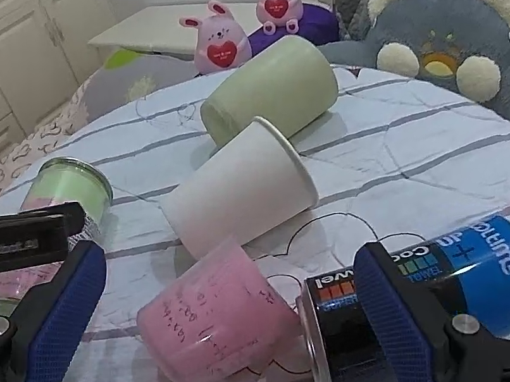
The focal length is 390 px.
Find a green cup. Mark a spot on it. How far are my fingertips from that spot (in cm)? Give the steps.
Where the fingertips would meet: pixel (231, 253), depth ≈ 12.9 cm
Green cup: pixel (270, 93), depth ≈ 31.5 cm
Forward = object depth - fingertip depth = 31.5 - 12.9 = 18.6 cm
Right of the fingertips ≈ 3.3 cm
Down from the fingertips ≈ -7.9 cm
Straight-line distance = √(forward² + right² + down²) = √(18.6² + 3.3² + (-7.9)²) = 20.5 cm
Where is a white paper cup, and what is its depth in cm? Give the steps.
Location: (245, 188)
Edges: (170, 225), (298, 154)
Size in the image = √((298 - 170)² + (225 - 154)²) = 146 px
Actual size ≈ 9.0 cm
Distance = focal length × actual size / size in the image = 390 × 9.0 / 146 = 24.0 cm
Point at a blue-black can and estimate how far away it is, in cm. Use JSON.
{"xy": [497, 280], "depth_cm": 13.5}
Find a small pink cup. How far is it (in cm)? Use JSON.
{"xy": [216, 314], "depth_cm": 17.1}
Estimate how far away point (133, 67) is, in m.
1.28
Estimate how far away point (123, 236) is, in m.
0.30
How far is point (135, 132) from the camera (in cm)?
42.3
